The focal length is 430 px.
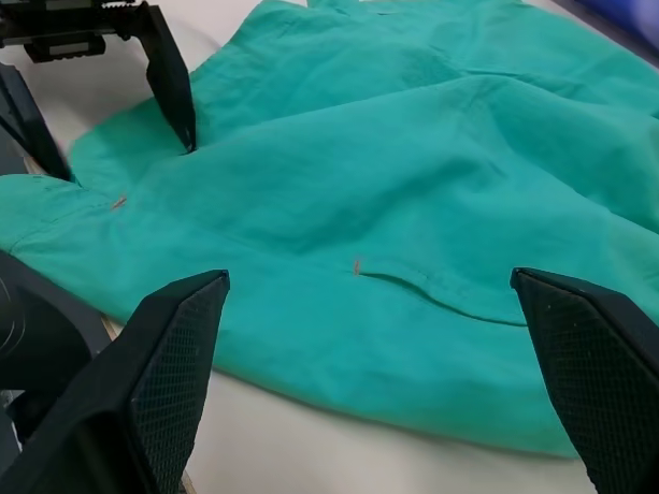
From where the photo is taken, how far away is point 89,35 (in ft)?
0.768

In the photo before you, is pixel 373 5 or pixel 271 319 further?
pixel 373 5

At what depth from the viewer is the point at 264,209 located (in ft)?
0.680

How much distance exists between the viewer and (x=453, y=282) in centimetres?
20.4

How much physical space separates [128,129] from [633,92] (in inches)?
14.59

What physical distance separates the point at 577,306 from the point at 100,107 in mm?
268

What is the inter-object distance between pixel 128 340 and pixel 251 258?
0.133m

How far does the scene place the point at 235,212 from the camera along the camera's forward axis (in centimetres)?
20.7

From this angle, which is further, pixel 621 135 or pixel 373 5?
pixel 373 5

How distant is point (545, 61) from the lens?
338 millimetres

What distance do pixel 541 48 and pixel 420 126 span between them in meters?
0.195

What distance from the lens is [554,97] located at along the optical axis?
270 millimetres

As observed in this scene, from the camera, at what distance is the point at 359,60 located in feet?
0.918

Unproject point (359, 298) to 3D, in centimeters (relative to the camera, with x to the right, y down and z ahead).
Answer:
(1.4, 2.3, 19.3)

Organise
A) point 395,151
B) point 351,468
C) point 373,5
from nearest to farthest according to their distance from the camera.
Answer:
point 351,468
point 395,151
point 373,5

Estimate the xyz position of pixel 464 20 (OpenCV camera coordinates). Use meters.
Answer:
(0.115, -0.192, 0.354)

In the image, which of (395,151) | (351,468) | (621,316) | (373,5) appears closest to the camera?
(621,316)

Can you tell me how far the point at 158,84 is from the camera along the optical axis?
0.236 m

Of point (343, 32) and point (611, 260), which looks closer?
point (611, 260)

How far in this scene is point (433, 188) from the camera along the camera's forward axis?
0.740 feet

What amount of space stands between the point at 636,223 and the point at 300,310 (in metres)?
0.199

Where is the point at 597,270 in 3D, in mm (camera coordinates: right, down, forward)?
(133, 11, 209)

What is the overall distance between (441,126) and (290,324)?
0.144 meters
